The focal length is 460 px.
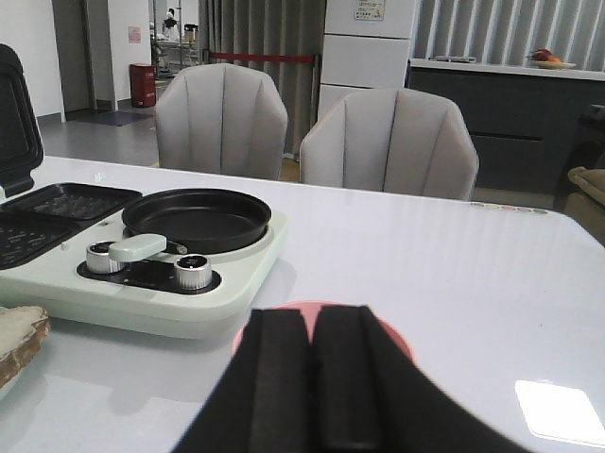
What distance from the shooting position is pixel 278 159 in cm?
174.5

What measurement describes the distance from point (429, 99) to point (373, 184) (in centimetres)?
28.1

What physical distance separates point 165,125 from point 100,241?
50.82 inches

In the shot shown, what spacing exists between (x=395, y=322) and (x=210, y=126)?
1457 millimetres

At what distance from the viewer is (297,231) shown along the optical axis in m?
0.697

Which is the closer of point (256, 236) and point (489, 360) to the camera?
point (489, 360)

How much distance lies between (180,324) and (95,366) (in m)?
0.081

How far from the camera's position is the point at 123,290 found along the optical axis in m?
0.398

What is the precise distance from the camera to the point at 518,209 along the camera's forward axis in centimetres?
85.6

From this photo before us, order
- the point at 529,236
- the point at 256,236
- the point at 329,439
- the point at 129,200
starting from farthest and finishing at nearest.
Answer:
1. the point at 529,236
2. the point at 129,200
3. the point at 256,236
4. the point at 329,439

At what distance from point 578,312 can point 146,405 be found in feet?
1.525

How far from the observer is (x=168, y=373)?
392mm

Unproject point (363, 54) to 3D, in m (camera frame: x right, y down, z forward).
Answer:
(0.422, -1.077, 3.116)

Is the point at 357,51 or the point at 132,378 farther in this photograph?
the point at 357,51

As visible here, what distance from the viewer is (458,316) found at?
505 mm

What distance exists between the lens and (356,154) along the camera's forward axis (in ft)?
4.404

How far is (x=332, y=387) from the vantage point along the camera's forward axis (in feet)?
0.276

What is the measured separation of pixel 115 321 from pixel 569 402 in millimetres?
387

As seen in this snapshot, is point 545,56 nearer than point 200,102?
No

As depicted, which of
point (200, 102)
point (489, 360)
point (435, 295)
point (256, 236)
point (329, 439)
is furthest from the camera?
point (200, 102)

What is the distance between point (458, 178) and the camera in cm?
120.2

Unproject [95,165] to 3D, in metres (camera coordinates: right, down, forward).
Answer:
(-0.419, -0.102, 0.956)

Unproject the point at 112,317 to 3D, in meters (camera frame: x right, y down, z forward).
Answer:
(-0.160, 0.087, 0.400)
